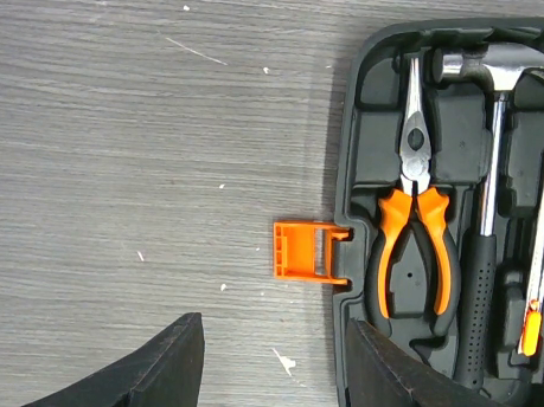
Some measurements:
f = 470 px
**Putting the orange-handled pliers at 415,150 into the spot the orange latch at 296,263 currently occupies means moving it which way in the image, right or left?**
left

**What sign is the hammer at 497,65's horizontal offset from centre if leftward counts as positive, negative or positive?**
negative

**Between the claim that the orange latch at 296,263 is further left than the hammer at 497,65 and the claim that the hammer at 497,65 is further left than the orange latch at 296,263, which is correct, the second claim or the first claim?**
the first claim

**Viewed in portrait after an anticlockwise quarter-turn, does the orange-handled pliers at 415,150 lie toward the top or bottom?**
top

